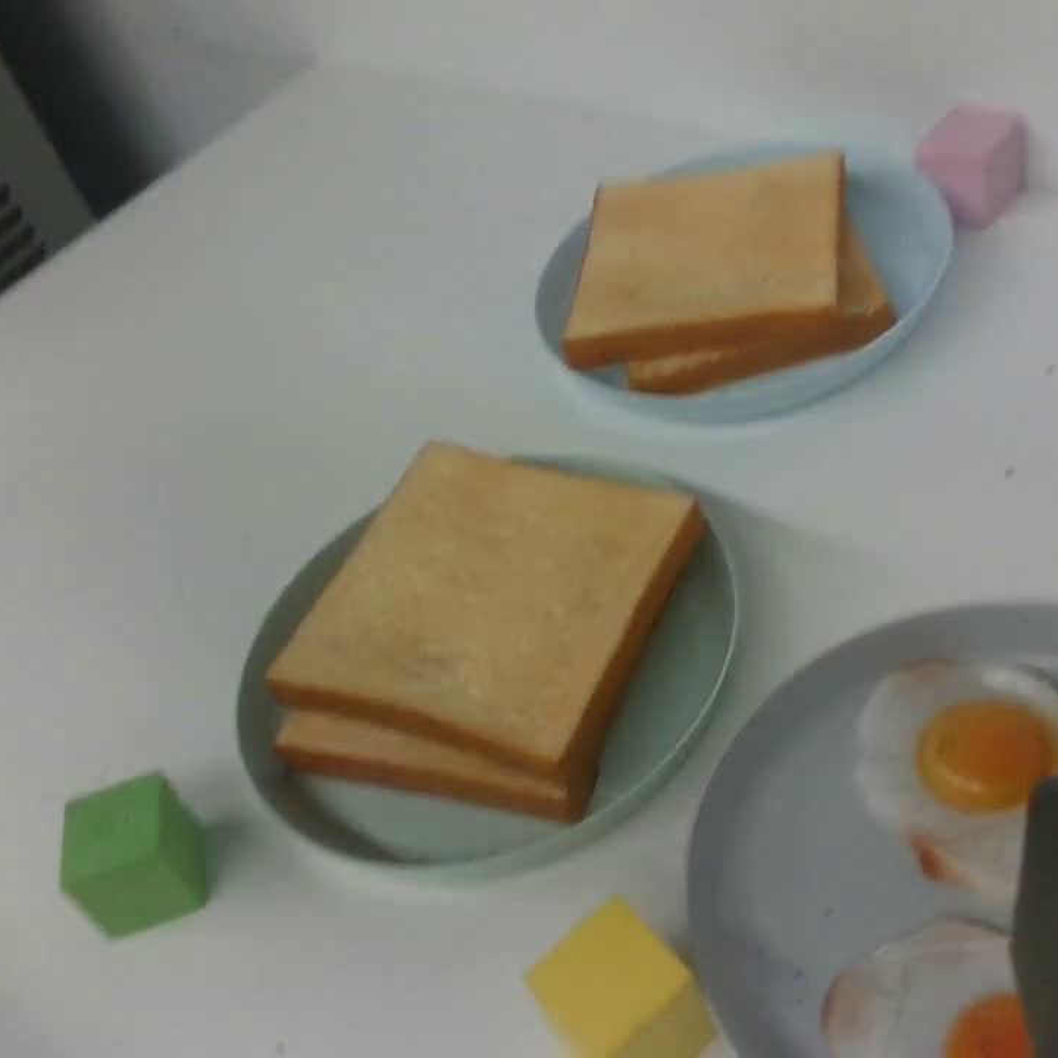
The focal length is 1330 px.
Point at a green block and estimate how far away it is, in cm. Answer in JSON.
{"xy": [130, 828], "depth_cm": 43.8}
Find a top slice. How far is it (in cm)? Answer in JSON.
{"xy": [711, 252], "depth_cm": 57.2}
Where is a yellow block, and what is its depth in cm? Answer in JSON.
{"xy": [613, 986], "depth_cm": 35.6}
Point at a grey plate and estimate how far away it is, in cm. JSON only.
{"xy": [810, 886], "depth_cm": 39.6}
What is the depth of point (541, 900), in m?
0.420
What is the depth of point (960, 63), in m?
0.583
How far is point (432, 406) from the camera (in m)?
0.610
